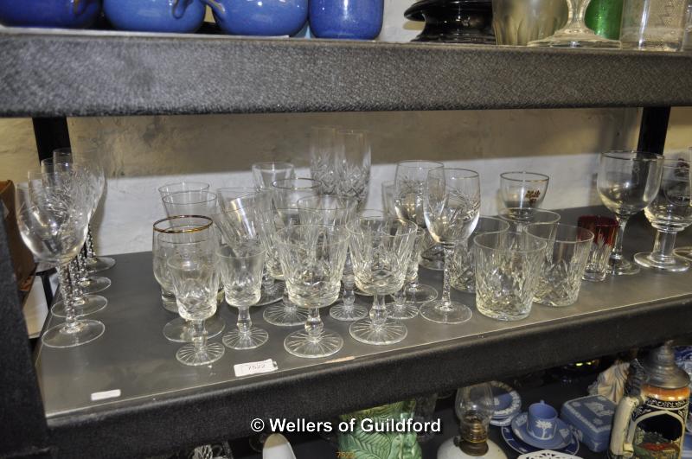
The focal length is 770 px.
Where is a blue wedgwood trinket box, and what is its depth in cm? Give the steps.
Pixel: (590, 420)
Endpoints: (576, 398), (607, 448)
Apparent size = √((607 − 576)² + (448 − 398)²) = 59 px
True size ≈ 8.0 cm
Distance = focal length × true size / apparent size = 770 × 8.0 / 59 = 104.4 cm
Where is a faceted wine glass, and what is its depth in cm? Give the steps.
Pixel: (450, 229)
Endpoints: (445, 322), (453, 168)
Apparent size = √((453 − 445)² + (322 − 168)²) = 154 px
True size ≈ 17.4 cm
Distance = focal length × true size / apparent size = 770 × 17.4 / 154 = 87.0 cm
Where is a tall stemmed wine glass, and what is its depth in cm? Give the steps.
Pixel: (57, 243)
Endpoints: (45, 174), (74, 345)
Apparent size = √((74 − 45)² + (345 − 174)²) = 173 px
True size ≈ 17.9 cm
Distance = focal length × true size / apparent size = 770 × 17.9 / 173 = 79.7 cm
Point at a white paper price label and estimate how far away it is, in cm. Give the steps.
Pixel: (255, 367)
Endpoints: (233, 370), (277, 365)
Apparent size = √((277 − 233)² + (370 − 365)²) = 44 px
True size ≈ 4.1 cm
Distance = focal length × true size / apparent size = 770 × 4.1 / 44 = 71.7 cm
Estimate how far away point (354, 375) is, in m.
0.746
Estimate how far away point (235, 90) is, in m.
0.639
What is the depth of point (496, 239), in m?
0.917
